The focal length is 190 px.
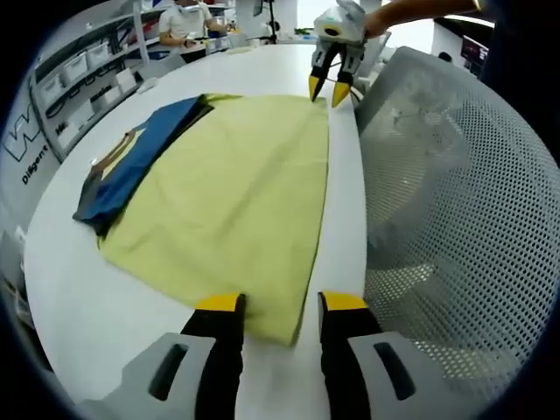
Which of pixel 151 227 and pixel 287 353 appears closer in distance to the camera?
pixel 287 353

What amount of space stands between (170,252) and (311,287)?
4.86 inches

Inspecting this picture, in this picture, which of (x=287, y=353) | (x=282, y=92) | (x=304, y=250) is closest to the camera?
(x=287, y=353)

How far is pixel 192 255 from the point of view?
0.140 meters

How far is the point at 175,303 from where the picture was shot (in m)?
0.116

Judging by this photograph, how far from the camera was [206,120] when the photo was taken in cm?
27.5

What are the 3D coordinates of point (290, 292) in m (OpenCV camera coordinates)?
(0.005, 0.060, 0.124)

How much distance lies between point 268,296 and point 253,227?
58mm

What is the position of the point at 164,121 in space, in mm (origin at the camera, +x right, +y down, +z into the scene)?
(-236, -176, 285)

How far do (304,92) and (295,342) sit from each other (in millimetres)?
410

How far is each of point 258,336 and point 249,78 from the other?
564 millimetres

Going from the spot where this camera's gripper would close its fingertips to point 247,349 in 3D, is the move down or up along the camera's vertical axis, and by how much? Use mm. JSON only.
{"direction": "down", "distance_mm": 46}

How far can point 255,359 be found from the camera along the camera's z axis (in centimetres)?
9.6

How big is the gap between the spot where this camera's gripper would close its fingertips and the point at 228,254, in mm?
47

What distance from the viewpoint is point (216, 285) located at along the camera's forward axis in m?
0.126

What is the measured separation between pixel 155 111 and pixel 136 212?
333mm

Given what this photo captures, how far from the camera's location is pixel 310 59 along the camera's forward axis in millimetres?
627

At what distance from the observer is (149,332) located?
0.321ft

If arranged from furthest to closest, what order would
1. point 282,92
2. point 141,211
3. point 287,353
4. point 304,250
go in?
point 282,92
point 141,211
point 304,250
point 287,353

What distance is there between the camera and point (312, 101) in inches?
11.61

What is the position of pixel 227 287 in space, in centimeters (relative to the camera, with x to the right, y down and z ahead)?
(-4.2, 5.8, 12.6)

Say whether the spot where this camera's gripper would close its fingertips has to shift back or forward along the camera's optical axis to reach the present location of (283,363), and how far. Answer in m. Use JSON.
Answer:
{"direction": "back", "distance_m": 0.030}

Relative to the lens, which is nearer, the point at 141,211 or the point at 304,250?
the point at 304,250

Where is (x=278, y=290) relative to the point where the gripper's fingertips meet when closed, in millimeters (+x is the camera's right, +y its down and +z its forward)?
(-1, 8, 0)

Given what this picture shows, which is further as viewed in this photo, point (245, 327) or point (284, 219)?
point (284, 219)

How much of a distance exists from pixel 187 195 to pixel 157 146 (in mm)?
132

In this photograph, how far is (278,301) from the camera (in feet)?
0.395
